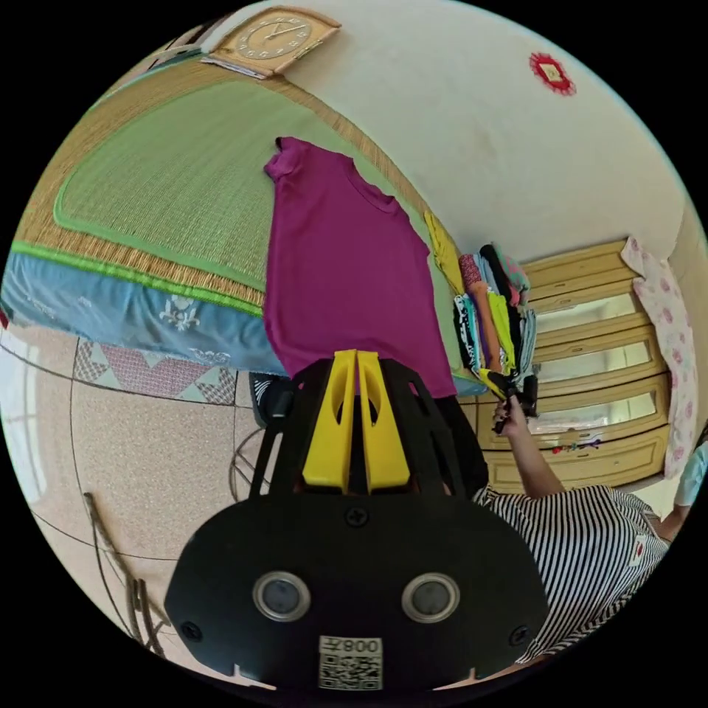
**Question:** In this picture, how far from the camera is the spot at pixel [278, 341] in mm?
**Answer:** 241 mm.

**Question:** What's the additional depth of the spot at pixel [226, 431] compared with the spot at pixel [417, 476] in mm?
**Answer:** 568 mm.

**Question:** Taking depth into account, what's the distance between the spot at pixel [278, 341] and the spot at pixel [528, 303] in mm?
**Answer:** 1841 mm.

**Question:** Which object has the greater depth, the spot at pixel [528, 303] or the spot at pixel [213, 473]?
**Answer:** The spot at pixel [528, 303].

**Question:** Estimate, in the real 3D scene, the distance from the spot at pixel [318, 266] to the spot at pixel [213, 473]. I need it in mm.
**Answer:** 755 mm.

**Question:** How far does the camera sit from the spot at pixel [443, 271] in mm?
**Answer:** 850 mm.

